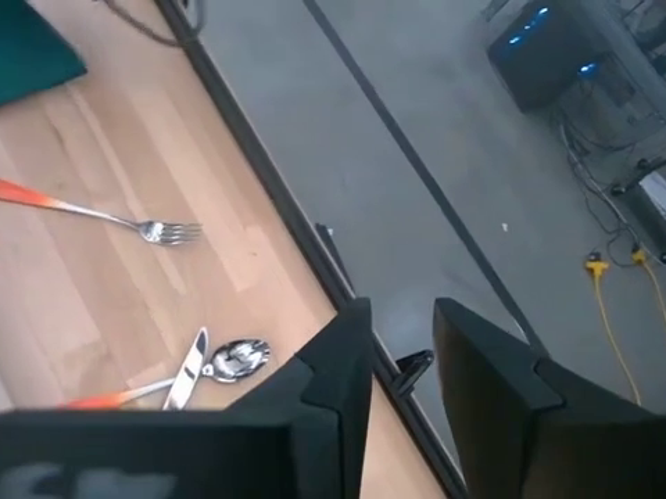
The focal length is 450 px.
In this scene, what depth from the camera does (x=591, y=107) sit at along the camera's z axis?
294.4cm

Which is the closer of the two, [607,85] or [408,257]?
[408,257]

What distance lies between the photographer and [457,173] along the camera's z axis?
7.117ft

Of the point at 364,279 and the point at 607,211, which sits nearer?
the point at 364,279

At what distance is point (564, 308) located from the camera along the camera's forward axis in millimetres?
2135

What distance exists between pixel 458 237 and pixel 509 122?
1.010 metres

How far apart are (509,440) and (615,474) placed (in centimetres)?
2.3

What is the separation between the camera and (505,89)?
2.689 meters

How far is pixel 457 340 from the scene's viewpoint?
0.086 meters

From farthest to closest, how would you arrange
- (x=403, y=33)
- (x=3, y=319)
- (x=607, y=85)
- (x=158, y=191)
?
1. (x=607, y=85)
2. (x=403, y=33)
3. (x=158, y=191)
4. (x=3, y=319)

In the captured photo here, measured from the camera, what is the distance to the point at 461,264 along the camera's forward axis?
1944 millimetres

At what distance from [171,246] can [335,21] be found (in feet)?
6.643

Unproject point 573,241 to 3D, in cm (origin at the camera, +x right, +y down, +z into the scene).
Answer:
(131.8, -4.2, 239.0)

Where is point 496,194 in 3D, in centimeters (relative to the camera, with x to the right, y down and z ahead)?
(83.3, -28.0, 224.9)

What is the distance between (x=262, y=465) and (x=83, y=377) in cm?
46.2

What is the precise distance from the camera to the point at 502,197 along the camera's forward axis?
2262 mm

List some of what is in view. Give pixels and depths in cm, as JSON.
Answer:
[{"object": "fork", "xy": [96, 209], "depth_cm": 48.8}]

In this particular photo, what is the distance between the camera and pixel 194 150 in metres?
0.570
